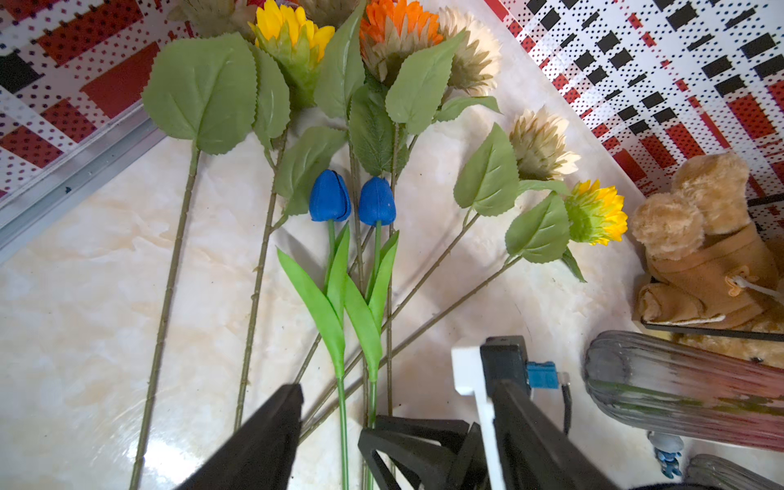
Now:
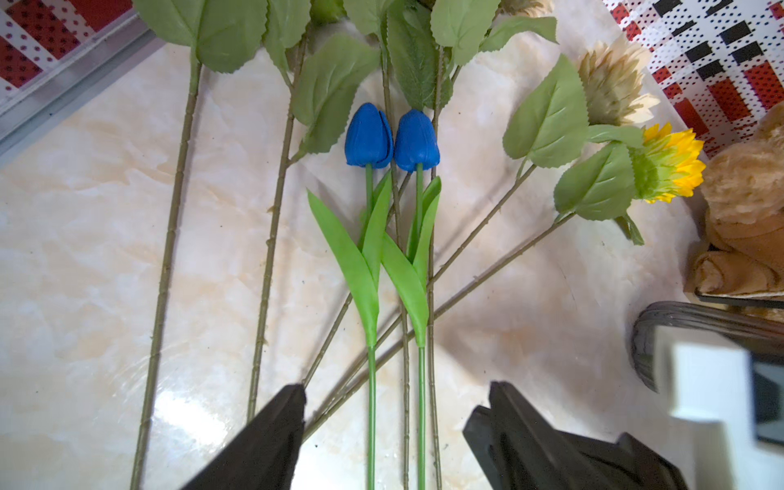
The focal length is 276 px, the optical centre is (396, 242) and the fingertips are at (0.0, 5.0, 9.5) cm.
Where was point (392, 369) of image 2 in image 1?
[354, 404]
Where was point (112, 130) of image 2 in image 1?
[123, 206]
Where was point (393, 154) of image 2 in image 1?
[356, 212]
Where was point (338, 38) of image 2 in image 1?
[313, 126]
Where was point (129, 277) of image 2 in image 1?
[131, 330]
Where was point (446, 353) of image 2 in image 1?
[407, 386]
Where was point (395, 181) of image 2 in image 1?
[360, 235]
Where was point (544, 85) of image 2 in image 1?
[483, 147]
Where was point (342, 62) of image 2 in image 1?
[316, 144]
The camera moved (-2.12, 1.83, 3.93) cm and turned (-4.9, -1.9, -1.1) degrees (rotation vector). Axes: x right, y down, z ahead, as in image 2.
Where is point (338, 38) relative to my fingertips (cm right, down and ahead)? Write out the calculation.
In image 1: (313, 126)
Lens distortion: small
Corrected for the turn = (313, 126) rotated by (4.9, 1.9, 1.1) degrees = (322, 97)
Disparity in y = 97 − 38 = 59 px
Pixels from centre = 97 − 242 = -145 px
Depth = (focal length × move down − pixels from centre × move ahead) ÷ disparity = (276 × 1.83 − (-145) × 3.93) ÷ 59 = (505.08 − (-569.85)) ÷ 59 = 1074.93 ÷ 59 = 18.2 cm
Right of the camera ≈ -3.9 cm
Down from the camera ≈ -12.6 cm
Offset = (right, down, depth) − fingertips = (-3.9, -12.6, 18.2) − (0.0, 5.0, 9.5) = (-3.9, -17.6, 8.7) cm
If I closed now, would that point be between the fingertips? no
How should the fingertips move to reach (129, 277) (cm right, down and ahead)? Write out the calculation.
In image 1: (131, 330)
Lens distortion: small
Corrected for the turn = (131, 330) rotated by (4.9, 1.9, 1.1) degrees = (152, 298)
Disparity in x = 152 − 129 = 23 px
Pixels from centre = 152 − 396 = -244 px
Depth = (focal length × move right − pixels from centre × move ahead) ÷ disparity = (276 × (-2.12) − (-244) × 3.93) ÷ 23 = (-585.12 − (-958.92)) ÷ 23 = 373.8 ÷ 23 = 16.3 cm
Right of the camera = (x − centre x) × depth ÷ focal length = (129 − 396) × 16.3 ÷ 276 = -15.8 cm
Down from the camera = (y − centre y) × depth ÷ focal length = (277 − 242) × 16.3 ÷ 276 = 2.1 cm
Offset = (right, down, depth) − fingertips = (-15.8, 2.1, 16.3) − (0.0, 5.0, 9.5) = (-15.8, -2.9, 6.8) cm
If I closed now, would that point be between the fingertips? no
